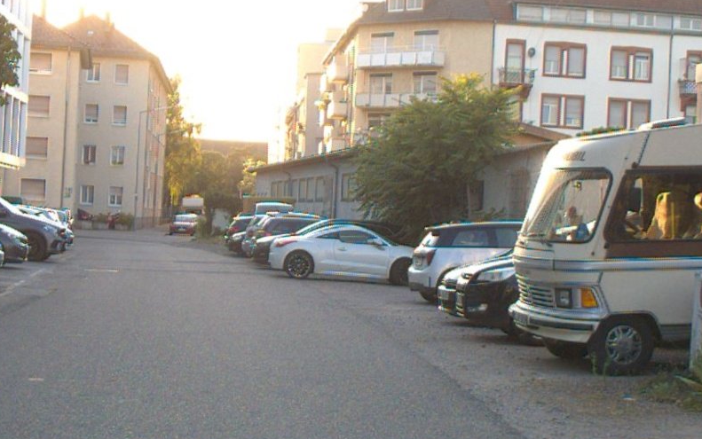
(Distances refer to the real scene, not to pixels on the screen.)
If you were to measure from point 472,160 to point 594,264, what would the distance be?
19848 millimetres

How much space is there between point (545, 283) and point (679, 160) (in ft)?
6.15

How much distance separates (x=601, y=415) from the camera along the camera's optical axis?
12.0 m

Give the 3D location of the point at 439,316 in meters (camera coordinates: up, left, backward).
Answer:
(-1.47, -1.41, -23.14)

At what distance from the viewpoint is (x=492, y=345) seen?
18.1 meters

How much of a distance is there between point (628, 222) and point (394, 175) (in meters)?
24.1

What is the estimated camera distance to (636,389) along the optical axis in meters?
13.9

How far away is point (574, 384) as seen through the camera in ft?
46.2

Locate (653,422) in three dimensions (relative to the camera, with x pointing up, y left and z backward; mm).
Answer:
(-1559, -2431, -11851)

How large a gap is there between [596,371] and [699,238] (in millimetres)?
1705

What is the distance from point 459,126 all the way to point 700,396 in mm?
22767

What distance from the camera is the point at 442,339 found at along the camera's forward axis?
1862 cm

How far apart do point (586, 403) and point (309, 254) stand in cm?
2281

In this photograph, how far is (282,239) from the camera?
117ft

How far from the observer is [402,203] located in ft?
134

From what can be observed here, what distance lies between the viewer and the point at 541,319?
1530 centimetres

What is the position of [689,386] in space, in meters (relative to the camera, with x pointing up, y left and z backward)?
(-1.51, -3.19, -13.97)

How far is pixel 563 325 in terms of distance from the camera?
15.2 metres
